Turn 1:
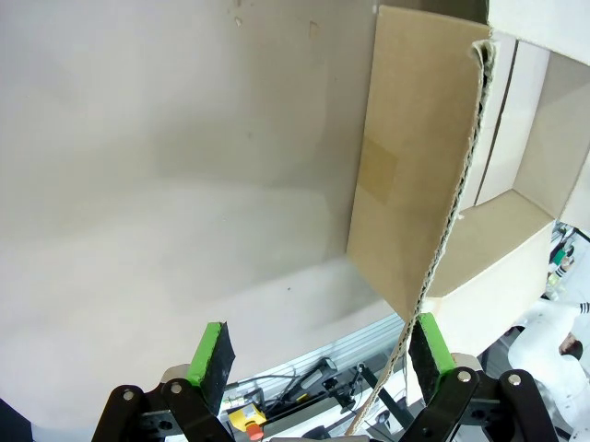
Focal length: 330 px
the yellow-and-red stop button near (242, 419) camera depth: 72.9 centimeters.
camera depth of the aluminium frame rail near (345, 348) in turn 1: 83.6 centimeters.
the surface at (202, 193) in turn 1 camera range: 23.6 centimeters.
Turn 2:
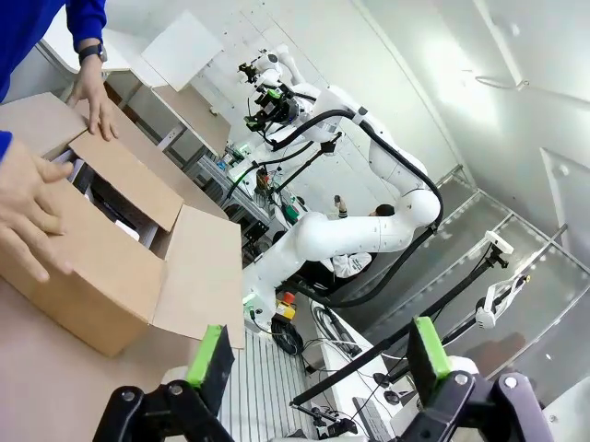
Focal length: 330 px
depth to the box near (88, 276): 31.8 centimeters.
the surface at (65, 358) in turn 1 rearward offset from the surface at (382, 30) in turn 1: 4.1 centimeters.
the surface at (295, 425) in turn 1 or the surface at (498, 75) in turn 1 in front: The surface at (498, 75) in turn 1.
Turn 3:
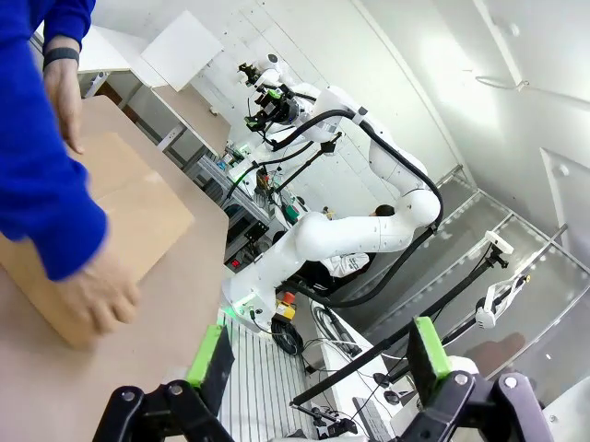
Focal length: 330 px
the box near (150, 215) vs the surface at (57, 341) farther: The box near (150, 215).
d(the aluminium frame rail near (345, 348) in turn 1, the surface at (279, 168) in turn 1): 70.3 centimeters.
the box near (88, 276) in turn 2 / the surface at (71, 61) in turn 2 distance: 90.7 centimeters.
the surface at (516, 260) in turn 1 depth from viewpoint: 38.5 centimeters.
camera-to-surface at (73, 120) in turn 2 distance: 48.8 centimeters.
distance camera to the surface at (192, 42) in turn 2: 183.0 centimeters.
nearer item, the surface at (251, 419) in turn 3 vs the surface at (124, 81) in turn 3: The surface at (251, 419) in turn 3.
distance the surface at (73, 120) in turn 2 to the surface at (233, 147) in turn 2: 175.2 centimeters.
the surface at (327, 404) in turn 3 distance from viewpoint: 85.9 centimeters.
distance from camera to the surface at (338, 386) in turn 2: 93.0 centimeters.
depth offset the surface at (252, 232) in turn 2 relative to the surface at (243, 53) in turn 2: -63.0 centimeters.
